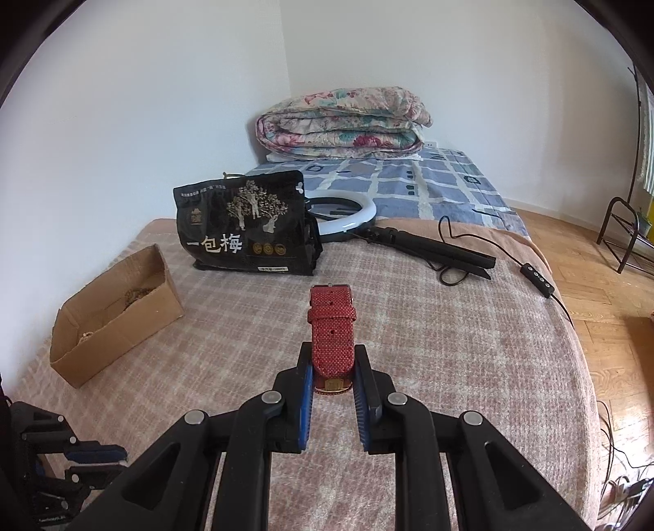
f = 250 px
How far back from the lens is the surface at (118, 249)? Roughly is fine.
about 52 centimetres
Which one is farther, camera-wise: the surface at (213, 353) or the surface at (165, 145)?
the surface at (165, 145)
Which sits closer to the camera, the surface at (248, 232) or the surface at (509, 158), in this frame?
the surface at (248, 232)
